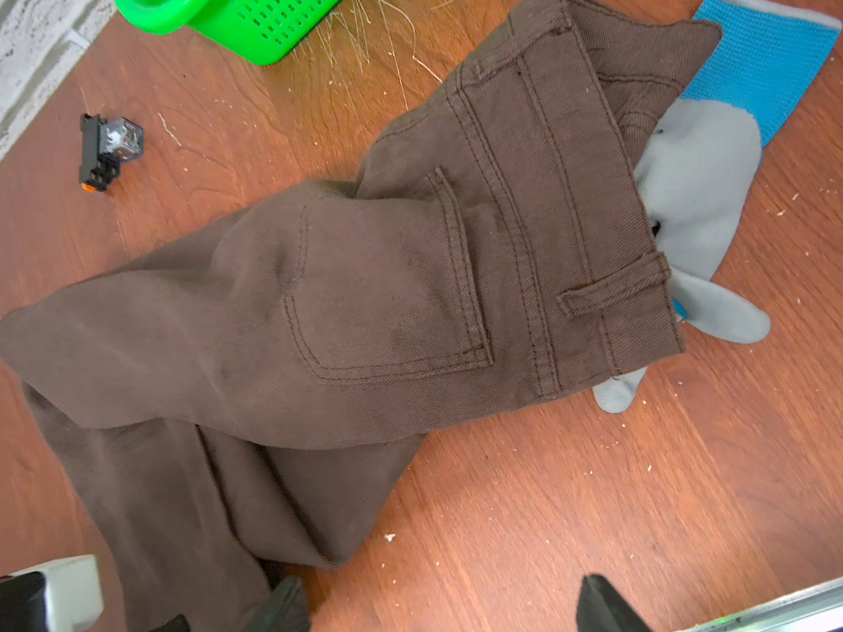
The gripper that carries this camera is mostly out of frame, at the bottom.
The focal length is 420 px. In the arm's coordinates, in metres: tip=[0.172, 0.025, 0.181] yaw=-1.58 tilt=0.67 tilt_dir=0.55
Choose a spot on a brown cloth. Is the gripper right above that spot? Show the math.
Brown cloth: pixel (246, 374)
Where the gripper would land: (555, 472)
Offset right in the image ≈ -0.186 m
Offset up in the image ≈ 0.058 m
Image right, in the arm's axes = (cos(yaw), sin(yaw)) = (cos(-1.58), sin(-1.58)) = (-0.009, -1.000)
Image up, in the arm's axes = (-sin(yaw), cos(yaw)) = (1.000, -0.009)
Move = offset right × image right + offset up × image up = -0.186 × (-0.009, -1.000) + 0.058 × (1.000, -0.009) = (0.060, 0.185) m
New position = tip + move = (0.172, 0.025) + (0.060, 0.185) = (0.232, 0.210) m
Distance to move = √(0.060² + 0.185²) = 0.194 m
Lined up (within 0.02 m)? 0.194 ≥ 0.02, so no
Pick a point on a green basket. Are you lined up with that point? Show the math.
Green basket: pixel (259, 22)
Where the gripper would land: (555, 472)
Offset right in the image ≈ -0.205 m
Offset up in the image ≈ 0.311 m
Image right, in the arm's axes = (cos(yaw), sin(yaw)) = (cos(-1.58), sin(-1.58)) = (-0.009, -1.000)
Image up, in the arm's axes = (-sin(yaw), cos(yaw)) = (1.000, -0.009)
Move = offset right × image right + offset up × image up = -0.205 × (-0.009, -1.000) + 0.311 × (1.000, -0.009) = (0.313, 0.202) m
New position = tip + move = (0.172, 0.025) + (0.313, 0.202) = (0.485, 0.227) m
Distance to move = √(0.313² + 0.202²) = 0.373 m
Lined up (within 0.02 m)? 0.373 ≥ 0.02, so no
